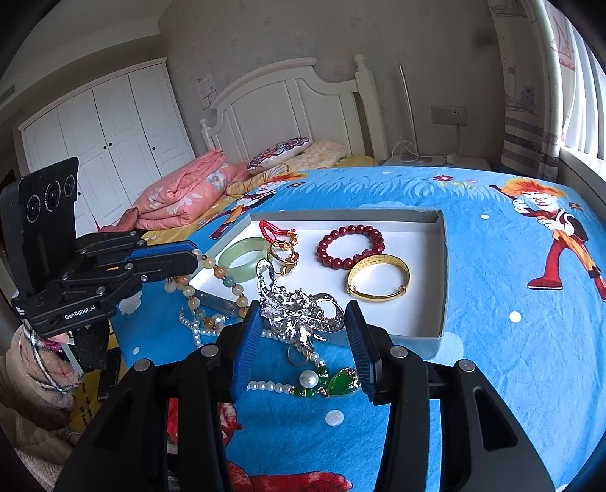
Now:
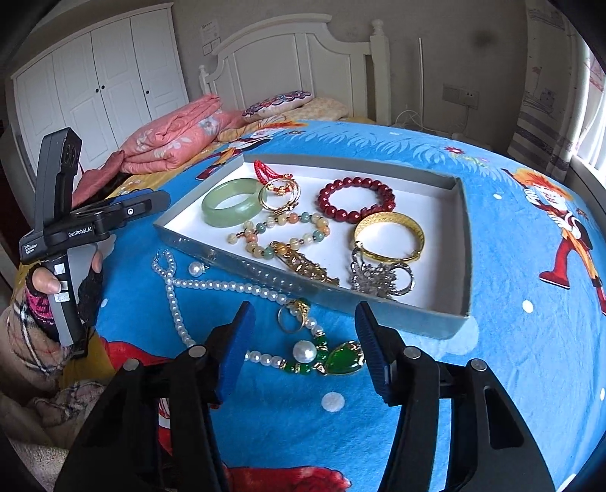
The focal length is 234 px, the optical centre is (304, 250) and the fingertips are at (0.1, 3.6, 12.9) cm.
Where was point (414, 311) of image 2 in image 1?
[402, 339]
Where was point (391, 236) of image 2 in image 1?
[381, 276]
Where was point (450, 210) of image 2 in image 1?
[437, 241]
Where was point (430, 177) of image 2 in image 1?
[415, 215]
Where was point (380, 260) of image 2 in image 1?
[371, 298]
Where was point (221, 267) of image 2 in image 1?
[238, 317]
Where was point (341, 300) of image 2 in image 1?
[338, 336]
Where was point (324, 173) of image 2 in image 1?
[322, 225]
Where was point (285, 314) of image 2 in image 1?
[293, 351]
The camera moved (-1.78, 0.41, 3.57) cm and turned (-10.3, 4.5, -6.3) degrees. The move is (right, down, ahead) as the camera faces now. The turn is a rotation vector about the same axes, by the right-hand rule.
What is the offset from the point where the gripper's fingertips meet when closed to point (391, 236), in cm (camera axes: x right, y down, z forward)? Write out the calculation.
Same point in image 1: (381, 276)
Lens distortion: small
Corrected for the turn = (381, 276) rotated by (10.3, -4.5, 6.3) degrees = (360, 241)
Shift in x = 360 - 391 = -31 px
Pixels from centre = 360 - 304 = 56 px
Depth = (focal length * move right - pixels from centre * move ahead) / shift = (234 * (-1.78) - 56 * 3.57) / (-31) = (-416.52 - 199.92) / (-31) = -616.44 / (-31) = 19.9 cm
Right of the camera: about 7.7 cm
Down from the camera: about -1.2 cm
From the fingertips = (right, down, depth) - fingertips = (7.7, -1.2, 19.9) - (0.1, 3.6, 12.9) = (7.6, -4.8, 7.0) cm
Is that point where the fingertips would close? no
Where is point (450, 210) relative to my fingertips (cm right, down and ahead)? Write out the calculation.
Same point in image 1: (437, 241)
Lens distortion: too large to triangulate
Depth: about 20.3 cm
Right of the camera: about 14.9 cm
Down from the camera: about -4.1 cm
From the fingertips = (right, down, depth) - fingertips = (14.9, -4.1, 20.3) - (0.1, 3.6, 12.9) = (14.8, -7.7, 7.4) cm
Is that point where the fingertips would close? no
